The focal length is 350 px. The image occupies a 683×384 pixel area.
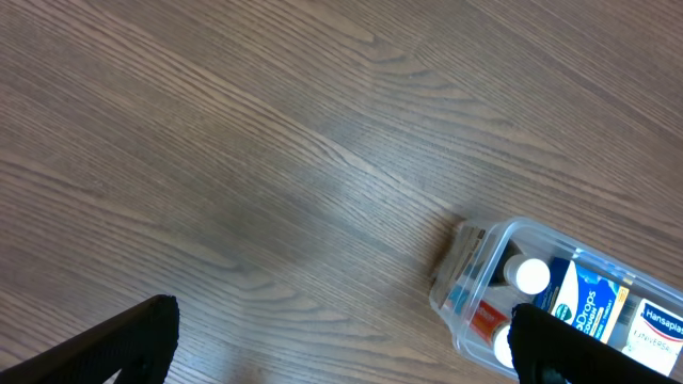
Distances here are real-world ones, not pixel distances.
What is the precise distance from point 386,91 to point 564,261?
27.5 centimetres

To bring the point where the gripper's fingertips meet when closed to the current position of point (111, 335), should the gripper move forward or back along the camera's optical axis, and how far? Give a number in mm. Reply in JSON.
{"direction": "back", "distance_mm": 26}

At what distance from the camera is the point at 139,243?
34.8 centimetres

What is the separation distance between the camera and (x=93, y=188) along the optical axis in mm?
340

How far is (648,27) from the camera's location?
41.2 cm

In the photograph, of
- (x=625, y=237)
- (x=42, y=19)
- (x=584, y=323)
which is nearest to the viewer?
(x=42, y=19)

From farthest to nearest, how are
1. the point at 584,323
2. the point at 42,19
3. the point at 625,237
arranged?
the point at 625,237, the point at 584,323, the point at 42,19

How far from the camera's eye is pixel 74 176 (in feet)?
1.108

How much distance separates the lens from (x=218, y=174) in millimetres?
355

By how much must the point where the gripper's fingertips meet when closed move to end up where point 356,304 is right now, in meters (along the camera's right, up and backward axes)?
(0.016, -0.088, -0.284)

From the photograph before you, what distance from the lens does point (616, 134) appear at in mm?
413

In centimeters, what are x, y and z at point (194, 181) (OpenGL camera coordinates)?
(-15.1, 1.1, -35.2)

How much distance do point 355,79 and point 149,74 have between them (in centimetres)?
20.8

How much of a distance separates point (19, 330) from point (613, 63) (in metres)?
0.705

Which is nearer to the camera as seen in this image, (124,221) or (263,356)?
(124,221)

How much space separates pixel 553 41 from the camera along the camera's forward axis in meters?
0.397

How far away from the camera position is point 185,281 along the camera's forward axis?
0.355 metres

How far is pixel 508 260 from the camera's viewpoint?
303mm

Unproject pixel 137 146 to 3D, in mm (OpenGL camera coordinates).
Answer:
(-206, 46, -344)

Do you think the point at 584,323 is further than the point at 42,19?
Yes

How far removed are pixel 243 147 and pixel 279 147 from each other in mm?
36

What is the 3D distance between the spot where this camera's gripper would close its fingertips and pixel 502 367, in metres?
0.270

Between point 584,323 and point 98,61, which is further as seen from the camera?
point 584,323

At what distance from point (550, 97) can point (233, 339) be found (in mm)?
446

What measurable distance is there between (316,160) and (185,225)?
150 mm

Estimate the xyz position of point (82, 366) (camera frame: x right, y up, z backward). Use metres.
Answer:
(-0.047, -0.031, -0.062)

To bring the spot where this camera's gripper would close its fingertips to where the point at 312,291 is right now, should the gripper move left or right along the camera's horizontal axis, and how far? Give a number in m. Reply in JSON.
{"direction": "left", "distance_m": 0.032}
